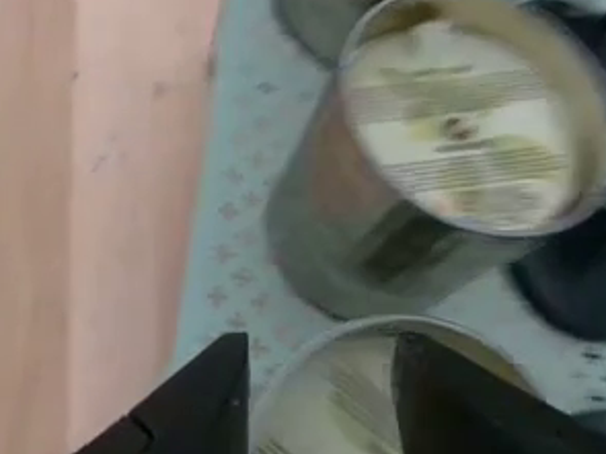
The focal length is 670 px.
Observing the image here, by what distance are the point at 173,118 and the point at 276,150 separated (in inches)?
6.68

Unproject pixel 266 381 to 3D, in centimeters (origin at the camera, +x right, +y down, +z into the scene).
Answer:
(-1.2, 5.0, 21.2)

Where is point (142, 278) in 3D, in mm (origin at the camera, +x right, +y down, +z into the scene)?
(-87, 28, 355)

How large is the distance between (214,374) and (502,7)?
0.443ft

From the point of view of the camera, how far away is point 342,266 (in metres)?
0.191

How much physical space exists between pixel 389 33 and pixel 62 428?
0.252m

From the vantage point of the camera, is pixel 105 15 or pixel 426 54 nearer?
pixel 426 54

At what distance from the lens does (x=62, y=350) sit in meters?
0.331

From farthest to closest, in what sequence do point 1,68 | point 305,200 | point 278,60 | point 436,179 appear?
1. point 1,68
2. point 278,60
3. point 305,200
4. point 436,179

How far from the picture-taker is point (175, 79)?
407 mm

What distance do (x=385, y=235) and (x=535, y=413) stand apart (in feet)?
0.303

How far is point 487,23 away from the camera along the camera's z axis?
178 millimetres

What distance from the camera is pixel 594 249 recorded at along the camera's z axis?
24.5 centimetres

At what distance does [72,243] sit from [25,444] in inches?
4.19

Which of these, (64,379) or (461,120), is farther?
(64,379)

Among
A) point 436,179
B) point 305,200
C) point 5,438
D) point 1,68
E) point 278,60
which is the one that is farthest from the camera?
point 1,68

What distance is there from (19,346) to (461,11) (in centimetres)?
26.5

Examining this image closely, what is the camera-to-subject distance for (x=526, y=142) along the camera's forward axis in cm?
17.1

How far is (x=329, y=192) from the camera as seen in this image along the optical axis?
0.174 m

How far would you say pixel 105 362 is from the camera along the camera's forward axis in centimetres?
33.4

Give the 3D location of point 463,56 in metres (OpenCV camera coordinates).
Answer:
(0.040, -0.043, 0.174)

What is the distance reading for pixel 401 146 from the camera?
0.156 metres

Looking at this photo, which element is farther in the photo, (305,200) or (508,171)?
(305,200)
